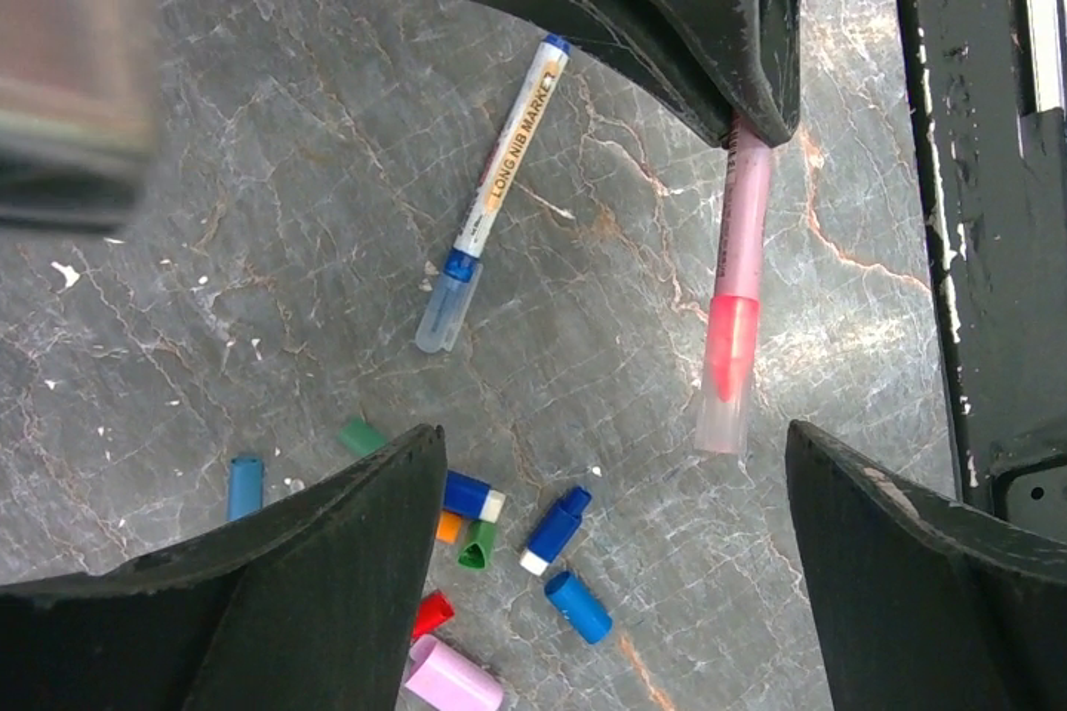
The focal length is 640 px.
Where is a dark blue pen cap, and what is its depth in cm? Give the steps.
Pixel: (566, 591)
Edges: (554, 578), (605, 636)
Size in pixels = sqrt((605 - 554)^2 + (636 - 578)^2) = 77 px
Real size ≈ 3.4 cm
Distance = focal length * real size / size in pixels = 640 * 3.4 / 77 = 28.3 cm
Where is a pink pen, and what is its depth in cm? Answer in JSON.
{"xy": [749, 166], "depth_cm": 15.6}
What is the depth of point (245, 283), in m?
0.259
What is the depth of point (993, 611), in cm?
6.5
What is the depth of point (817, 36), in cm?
25.9
